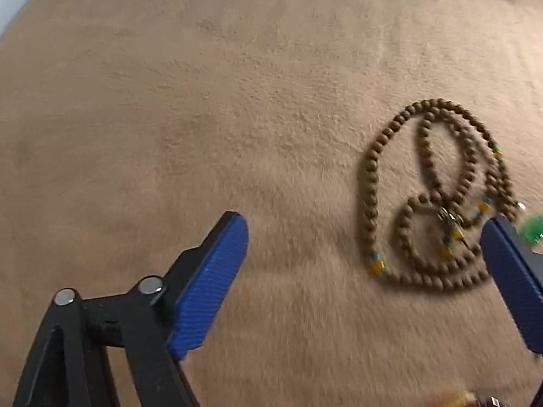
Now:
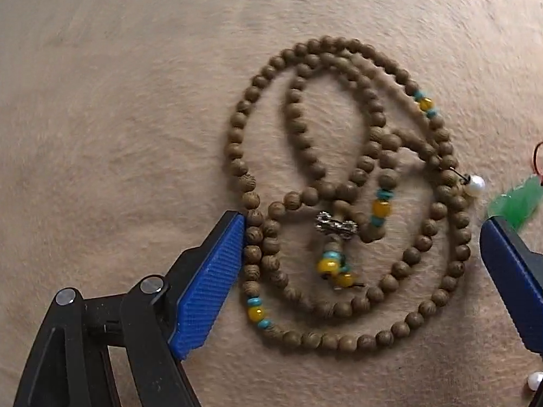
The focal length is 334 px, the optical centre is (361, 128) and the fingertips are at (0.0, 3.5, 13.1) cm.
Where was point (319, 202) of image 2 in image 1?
[439, 201]
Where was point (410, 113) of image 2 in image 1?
[486, 158]
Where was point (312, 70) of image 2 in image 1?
[434, 118]
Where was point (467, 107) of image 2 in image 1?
[517, 161]
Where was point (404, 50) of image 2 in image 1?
[484, 117]
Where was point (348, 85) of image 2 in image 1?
[454, 133]
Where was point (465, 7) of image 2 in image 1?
[520, 93]
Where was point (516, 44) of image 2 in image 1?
out of view
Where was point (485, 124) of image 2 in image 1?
[527, 174]
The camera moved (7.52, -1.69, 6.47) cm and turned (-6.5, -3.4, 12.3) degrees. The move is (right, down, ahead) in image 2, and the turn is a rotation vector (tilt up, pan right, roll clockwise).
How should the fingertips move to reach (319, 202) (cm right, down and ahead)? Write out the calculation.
Match in image 1: (439, 201)
Lens distortion: small
Corrected for the turn = (439, 201) rotated by (6.5, 3.4, -12.3) degrees = (469, 143)
Disparity in x = 469 - 319 = 150 px
Pixels from centre = 469 - 361 = 108 px
Depth = (focal length × move right - pixels from centre × move ahead) / disparity = (334 × 7.52 - 108 × 6.47) / 150 = (2511.68 - 698.76) / 150 = 1812.92 / 150 = 12.1 cm
Right of the camera = (x - centre x) × depth / focal length = (319 - 361) × 12.1 / 334 = -1.5 cm
Down from the camera = (y - centre y) × depth / focal length = (202 - 128) × 12.1 / 334 = 2.7 cm
Offset = (right, down, depth) - fingertips = (-1.5, 2.7, 12.1) - (0.0, 3.5, 13.1) = (-1.5, -0.8, -1.0) cm
Would closing now pinch that exact spot? yes
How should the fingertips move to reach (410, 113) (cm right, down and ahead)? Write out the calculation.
Match in image 1: (486, 158)
Lens distortion: too large to triangulate
Depth by eye ≈ 14.1 cm
Right of the camera = (x - centre x) × depth / focal length = (410 - 361) × 14.1 / 334 = 2.1 cm
Down from the camera = (y - centre y) × depth / focal length = (113 - 128) × 14.1 / 334 = -0.6 cm
Offset = (right, down, depth) - fingertips = (2.1, -0.6, 14.1) - (0.0, 3.5, 13.1) = (2.1, -4.1, 1.0) cm
Would closing now pinch that exact spot? no
